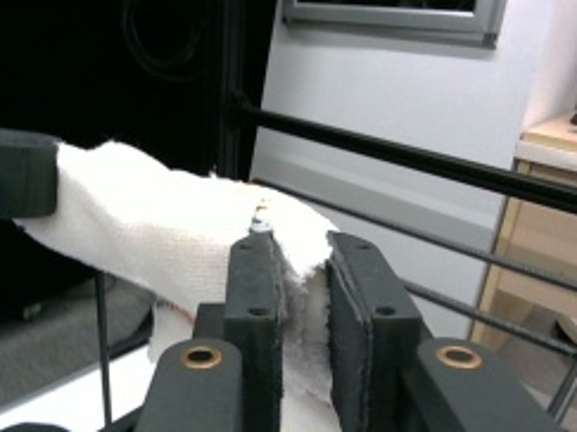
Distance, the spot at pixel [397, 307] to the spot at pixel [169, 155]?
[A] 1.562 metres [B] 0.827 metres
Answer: A
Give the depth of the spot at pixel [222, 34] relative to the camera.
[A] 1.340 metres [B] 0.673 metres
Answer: A
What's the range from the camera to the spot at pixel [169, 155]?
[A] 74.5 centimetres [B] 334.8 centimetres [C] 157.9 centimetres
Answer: C
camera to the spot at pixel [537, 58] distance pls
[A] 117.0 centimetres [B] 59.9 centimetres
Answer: A
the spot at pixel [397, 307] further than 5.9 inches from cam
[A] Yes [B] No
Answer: B
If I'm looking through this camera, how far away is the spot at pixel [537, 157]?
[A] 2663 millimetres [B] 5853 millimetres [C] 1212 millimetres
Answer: C
